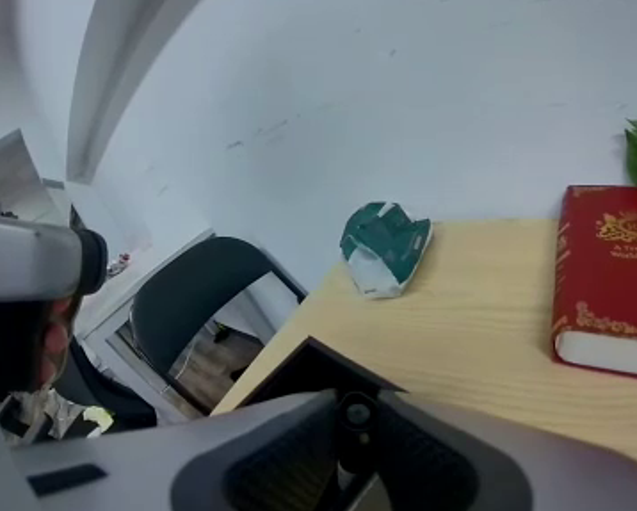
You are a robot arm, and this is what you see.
Of the two, the holder located at (303, 369) and the dark marker located at (354, 421), the farther is the holder.
Of the two, the spot at (246, 143) and the spot at (499, 32), the farther is the spot at (246, 143).
Of the two, the spot at (479, 378) and the spot at (191, 287), the farther is the spot at (191, 287).
Of the two, the spot at (524, 374) and the spot at (319, 70), the farther is the spot at (319, 70).
The distance from the camera to the spot at (273, 186) is 26.9 inches.
